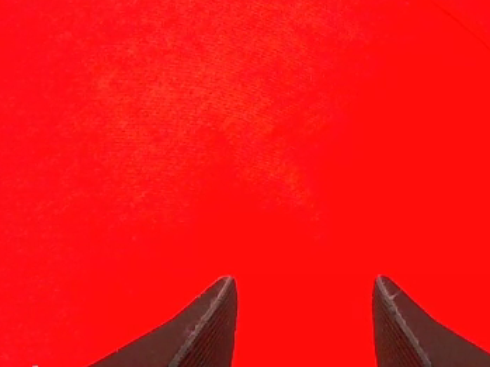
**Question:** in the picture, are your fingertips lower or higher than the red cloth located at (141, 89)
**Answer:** Lower

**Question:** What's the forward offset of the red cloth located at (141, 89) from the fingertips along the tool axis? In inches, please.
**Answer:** ~4.4 inches

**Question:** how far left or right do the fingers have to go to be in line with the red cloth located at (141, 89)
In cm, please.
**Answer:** Left by 7.1 centimeters

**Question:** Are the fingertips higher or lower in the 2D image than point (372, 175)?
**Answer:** Lower

